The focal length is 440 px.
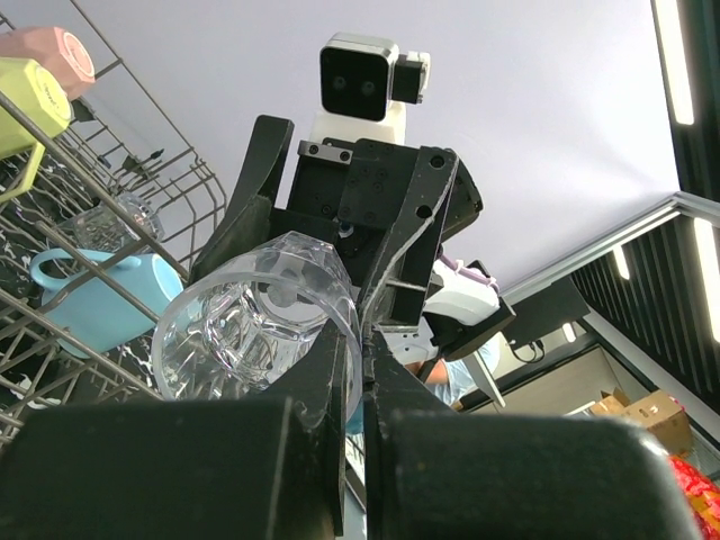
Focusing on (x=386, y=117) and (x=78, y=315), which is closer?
(x=386, y=117)

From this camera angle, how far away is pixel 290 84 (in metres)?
0.72

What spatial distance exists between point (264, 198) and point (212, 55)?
1.902ft

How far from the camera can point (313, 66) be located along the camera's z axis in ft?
2.35

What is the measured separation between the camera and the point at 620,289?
4.19 metres

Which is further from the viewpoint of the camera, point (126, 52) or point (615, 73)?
point (615, 73)

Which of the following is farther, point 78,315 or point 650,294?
point 650,294

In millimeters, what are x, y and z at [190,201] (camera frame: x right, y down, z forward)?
(-292, -123, 746)

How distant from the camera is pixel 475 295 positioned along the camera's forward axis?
0.55 m

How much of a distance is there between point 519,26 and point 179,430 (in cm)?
85.7

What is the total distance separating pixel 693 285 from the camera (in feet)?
10.23

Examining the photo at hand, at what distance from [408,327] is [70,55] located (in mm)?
491

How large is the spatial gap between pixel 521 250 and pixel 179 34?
74.3 cm

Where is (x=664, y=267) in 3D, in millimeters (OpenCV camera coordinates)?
(2365, -54, 3389)

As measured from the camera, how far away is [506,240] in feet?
2.99

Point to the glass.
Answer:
(253, 326)

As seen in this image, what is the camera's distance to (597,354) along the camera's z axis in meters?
4.69

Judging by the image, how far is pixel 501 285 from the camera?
37.75 inches
